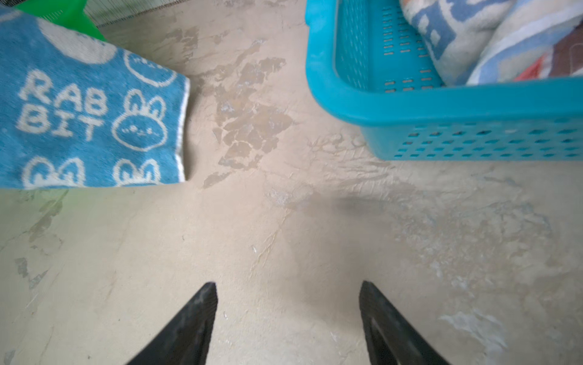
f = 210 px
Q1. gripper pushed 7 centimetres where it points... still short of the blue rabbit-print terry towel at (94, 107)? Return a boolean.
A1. true

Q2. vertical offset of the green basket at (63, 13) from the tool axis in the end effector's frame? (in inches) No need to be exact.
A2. Go 6 inches up.

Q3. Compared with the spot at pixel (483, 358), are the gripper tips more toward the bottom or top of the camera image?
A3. The gripper tips are closer to the top edge than the spot at pixel (483, 358).

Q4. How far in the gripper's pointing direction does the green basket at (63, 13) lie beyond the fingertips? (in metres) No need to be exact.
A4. 0.24 metres along the approach axis.

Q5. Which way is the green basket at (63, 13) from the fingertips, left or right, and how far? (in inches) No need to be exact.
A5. Probably 10 inches left.

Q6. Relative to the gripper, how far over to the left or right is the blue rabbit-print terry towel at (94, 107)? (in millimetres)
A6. Maybe 187 millimetres left.

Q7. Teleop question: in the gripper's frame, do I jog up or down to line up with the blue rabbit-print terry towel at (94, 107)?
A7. You'd move up.

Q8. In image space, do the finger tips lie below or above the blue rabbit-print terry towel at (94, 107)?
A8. In the picture, the finger tips are below the blue rabbit-print terry towel at (94, 107).

